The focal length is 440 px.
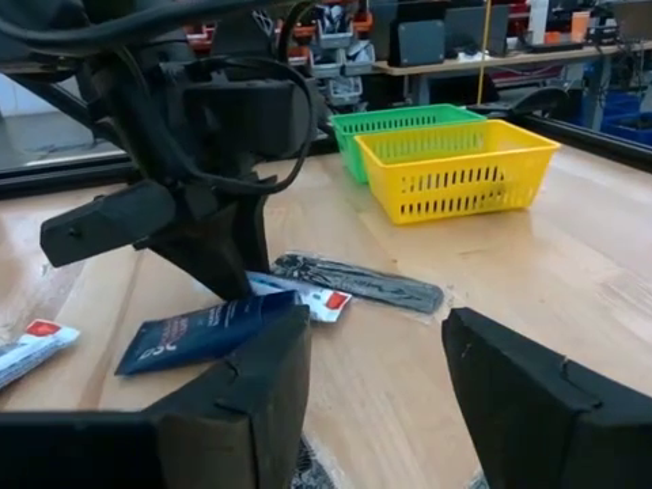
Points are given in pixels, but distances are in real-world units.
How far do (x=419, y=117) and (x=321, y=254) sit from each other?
26.9 centimetres

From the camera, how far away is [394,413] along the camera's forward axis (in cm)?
20.4

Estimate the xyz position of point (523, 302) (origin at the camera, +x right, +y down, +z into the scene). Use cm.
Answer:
(12.1, 3.6, 26.9)

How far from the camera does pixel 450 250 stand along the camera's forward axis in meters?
0.334

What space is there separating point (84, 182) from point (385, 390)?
1.559 feet

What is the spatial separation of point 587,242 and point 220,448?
1.142 feet

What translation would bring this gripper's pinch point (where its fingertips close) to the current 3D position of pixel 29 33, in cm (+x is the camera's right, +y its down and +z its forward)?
(-11.0, -8.9, 3.7)

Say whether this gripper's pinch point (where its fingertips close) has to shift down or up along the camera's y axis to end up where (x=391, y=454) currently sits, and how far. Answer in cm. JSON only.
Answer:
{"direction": "down", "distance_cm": 6.9}

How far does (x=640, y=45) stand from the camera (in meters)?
1.945

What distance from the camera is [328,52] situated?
5.490ft

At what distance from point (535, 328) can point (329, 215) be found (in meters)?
0.213

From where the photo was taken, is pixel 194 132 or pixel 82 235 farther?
pixel 194 132

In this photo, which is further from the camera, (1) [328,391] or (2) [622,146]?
(2) [622,146]

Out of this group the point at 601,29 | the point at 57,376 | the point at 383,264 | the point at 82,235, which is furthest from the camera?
the point at 601,29

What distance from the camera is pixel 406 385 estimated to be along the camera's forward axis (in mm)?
218

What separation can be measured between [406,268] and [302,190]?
194mm

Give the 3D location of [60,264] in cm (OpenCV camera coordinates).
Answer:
(-11.4, 0.9, 19.1)

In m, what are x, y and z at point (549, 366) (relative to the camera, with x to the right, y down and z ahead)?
(0.037, 0.020, 0.072)

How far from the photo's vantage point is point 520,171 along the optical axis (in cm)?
36.4

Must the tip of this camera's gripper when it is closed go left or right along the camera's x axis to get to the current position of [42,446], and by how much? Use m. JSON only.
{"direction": "left", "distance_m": 0.036}

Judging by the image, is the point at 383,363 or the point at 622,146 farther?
the point at 622,146

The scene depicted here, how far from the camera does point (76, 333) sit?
0.270 metres

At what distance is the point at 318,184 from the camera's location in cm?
48.9

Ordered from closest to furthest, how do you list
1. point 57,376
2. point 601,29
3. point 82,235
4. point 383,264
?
point 82,235 < point 57,376 < point 383,264 < point 601,29

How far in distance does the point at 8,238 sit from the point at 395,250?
1.203 ft

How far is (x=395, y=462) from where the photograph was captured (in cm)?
18.1

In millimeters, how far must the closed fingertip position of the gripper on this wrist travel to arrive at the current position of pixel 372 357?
136
